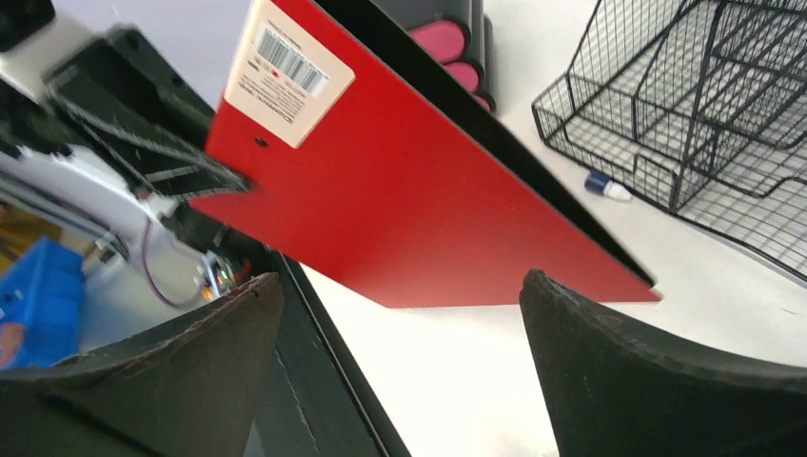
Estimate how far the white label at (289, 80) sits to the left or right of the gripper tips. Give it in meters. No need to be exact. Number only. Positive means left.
0.05
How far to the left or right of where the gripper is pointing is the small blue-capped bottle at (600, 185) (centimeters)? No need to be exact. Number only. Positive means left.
-23
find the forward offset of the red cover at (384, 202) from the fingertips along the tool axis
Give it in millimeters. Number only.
92
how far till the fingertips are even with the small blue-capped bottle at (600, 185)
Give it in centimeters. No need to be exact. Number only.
25
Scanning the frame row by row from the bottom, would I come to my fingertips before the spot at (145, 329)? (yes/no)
no
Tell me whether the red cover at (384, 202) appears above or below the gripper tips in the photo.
above
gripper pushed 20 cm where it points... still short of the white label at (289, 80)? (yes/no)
no
